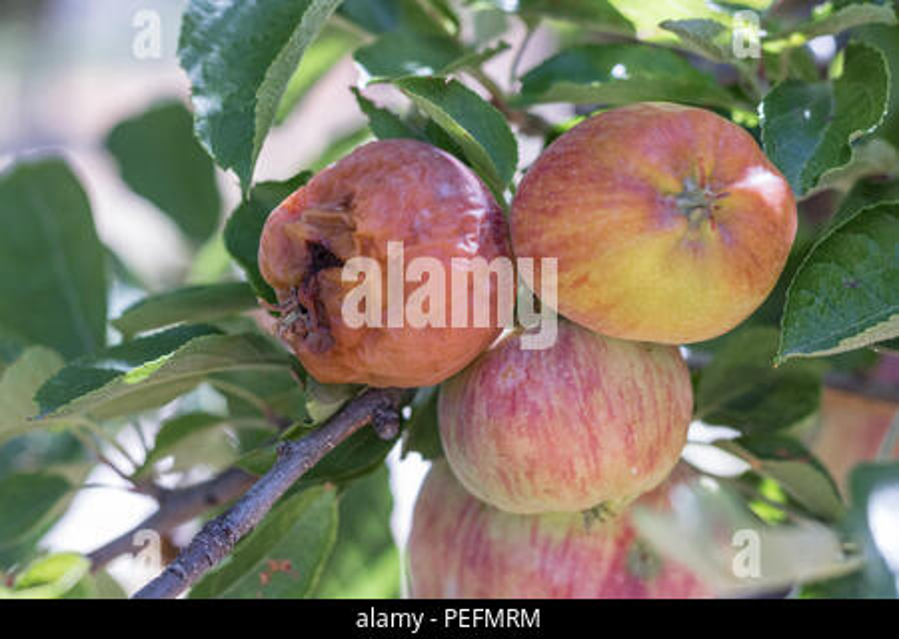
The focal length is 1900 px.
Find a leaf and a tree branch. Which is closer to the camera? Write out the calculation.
Leaf: pixel (154, 372), depth ≈ 46.4 cm
Tree branch: pixel (272, 490), depth ≈ 41.9 cm
Compare the depths: 41.9 < 46.4
Closer: tree branch
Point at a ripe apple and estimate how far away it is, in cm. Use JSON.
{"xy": [532, 554], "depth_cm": 50.0}
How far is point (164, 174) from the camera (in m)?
0.659
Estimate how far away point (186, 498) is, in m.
0.558
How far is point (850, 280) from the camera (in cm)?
43.4
